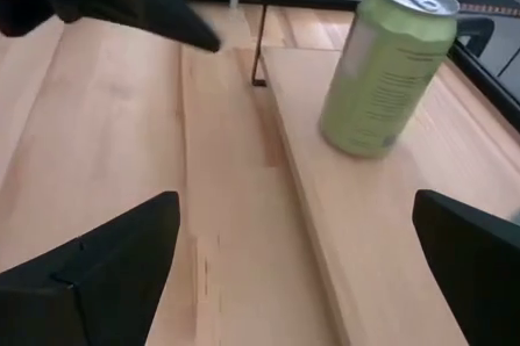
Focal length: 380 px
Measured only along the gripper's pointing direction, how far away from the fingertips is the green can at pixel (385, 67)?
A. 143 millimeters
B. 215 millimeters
A

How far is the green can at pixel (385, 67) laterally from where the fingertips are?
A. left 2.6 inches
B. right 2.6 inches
B

